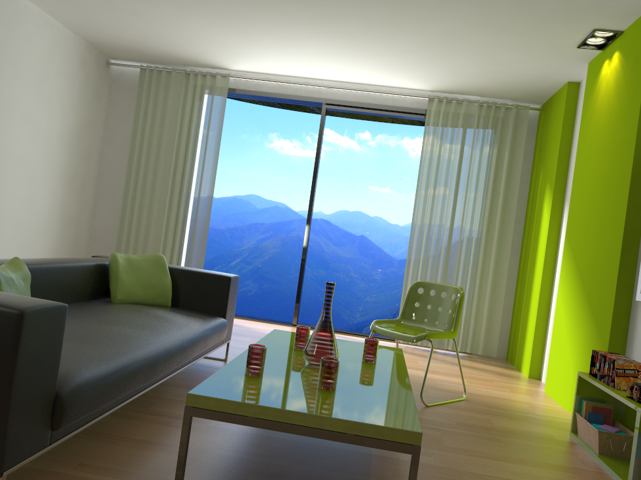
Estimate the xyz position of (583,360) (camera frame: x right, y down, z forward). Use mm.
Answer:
(1752, 803, 3884)

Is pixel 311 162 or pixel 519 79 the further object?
pixel 311 162

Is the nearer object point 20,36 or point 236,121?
point 20,36

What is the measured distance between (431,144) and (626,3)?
2559 mm

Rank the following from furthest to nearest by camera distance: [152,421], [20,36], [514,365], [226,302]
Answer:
1. [514,365]
2. [20,36]
3. [226,302]
4. [152,421]

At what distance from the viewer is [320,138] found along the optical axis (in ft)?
20.6

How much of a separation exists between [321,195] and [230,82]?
6204 millimetres

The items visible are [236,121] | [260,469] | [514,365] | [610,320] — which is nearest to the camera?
[260,469]

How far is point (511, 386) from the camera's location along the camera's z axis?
464 centimetres

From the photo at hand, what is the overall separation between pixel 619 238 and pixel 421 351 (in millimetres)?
2623

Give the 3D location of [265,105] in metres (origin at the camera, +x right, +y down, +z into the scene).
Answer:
(-1.16, -2.86, 12.32)

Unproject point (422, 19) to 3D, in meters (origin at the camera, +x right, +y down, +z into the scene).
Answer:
(0.74, -1.60, 4.21)

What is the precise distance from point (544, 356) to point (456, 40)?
277 cm

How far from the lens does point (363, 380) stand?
2560 mm

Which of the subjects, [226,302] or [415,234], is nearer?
[226,302]

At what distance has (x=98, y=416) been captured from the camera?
2185 millimetres

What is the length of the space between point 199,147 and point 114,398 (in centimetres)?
434

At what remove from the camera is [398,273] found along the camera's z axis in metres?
12.2

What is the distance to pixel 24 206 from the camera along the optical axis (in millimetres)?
5229

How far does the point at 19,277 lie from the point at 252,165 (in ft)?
32.3

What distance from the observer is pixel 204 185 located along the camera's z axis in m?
6.20

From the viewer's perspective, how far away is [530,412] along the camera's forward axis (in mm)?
3855

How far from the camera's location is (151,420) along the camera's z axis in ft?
8.78
